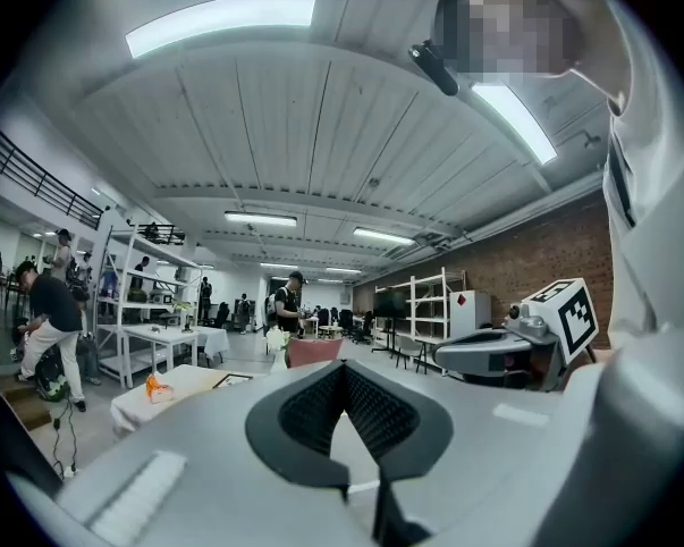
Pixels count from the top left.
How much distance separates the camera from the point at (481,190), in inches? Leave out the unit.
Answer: 81.1
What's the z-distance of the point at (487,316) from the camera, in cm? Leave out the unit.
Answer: 243.6
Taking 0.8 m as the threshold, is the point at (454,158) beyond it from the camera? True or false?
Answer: true
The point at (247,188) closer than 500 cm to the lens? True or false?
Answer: true
